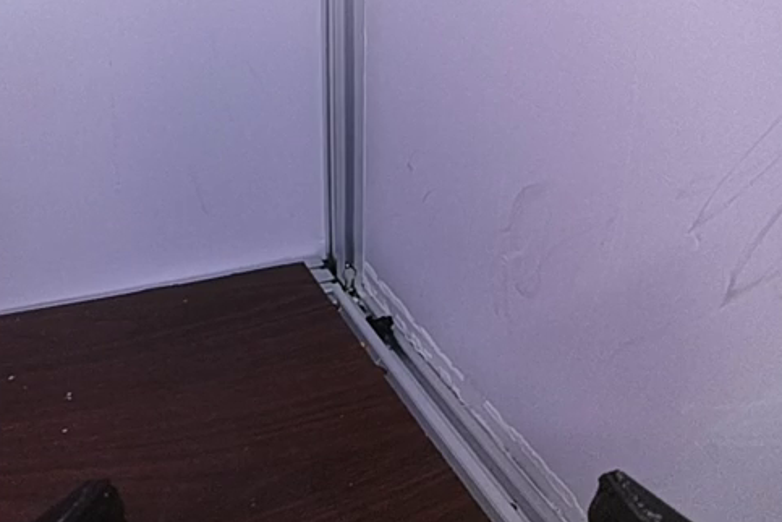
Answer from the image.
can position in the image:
can't see any can
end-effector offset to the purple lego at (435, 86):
no purple lego visible
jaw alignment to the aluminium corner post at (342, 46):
0.3 inches to the left, 1.6 inches up
